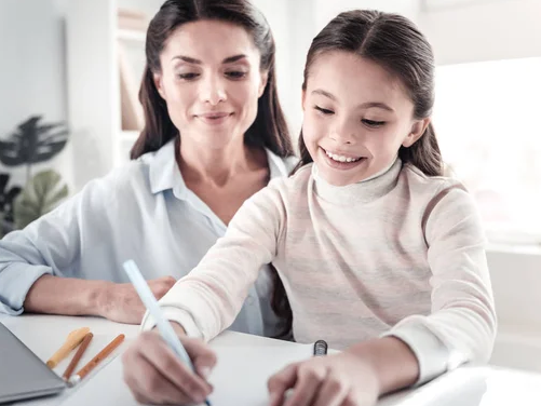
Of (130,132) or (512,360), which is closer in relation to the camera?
(512,360)

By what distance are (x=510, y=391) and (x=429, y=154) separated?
0.41 meters

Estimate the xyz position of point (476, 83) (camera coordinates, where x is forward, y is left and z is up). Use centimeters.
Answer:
(170, -54, 31)

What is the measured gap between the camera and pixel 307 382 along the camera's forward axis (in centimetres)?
53

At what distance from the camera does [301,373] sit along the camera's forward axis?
0.54 meters

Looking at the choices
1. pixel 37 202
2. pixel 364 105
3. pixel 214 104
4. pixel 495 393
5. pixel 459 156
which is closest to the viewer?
pixel 495 393

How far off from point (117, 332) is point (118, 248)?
1.37 ft

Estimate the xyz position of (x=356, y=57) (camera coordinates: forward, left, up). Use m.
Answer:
(0.82, -0.11, 0.18)

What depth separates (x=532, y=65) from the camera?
161cm

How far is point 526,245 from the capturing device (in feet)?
5.14

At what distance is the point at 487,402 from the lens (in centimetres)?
60

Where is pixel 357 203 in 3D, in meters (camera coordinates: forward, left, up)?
(0.92, -0.12, 0.00)

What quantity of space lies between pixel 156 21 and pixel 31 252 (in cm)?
51

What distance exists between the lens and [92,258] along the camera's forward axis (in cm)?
127

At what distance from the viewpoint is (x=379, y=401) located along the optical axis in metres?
0.59

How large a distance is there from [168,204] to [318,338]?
1.55 ft

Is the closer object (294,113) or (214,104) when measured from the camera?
(214,104)

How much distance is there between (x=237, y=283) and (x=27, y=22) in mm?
1896

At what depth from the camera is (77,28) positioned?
2363mm

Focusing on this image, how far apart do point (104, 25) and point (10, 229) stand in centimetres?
78

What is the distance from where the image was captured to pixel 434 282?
0.79 m

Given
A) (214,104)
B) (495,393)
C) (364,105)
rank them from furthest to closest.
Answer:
(214,104) → (364,105) → (495,393)

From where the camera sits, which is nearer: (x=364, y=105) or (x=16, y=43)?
(x=364, y=105)
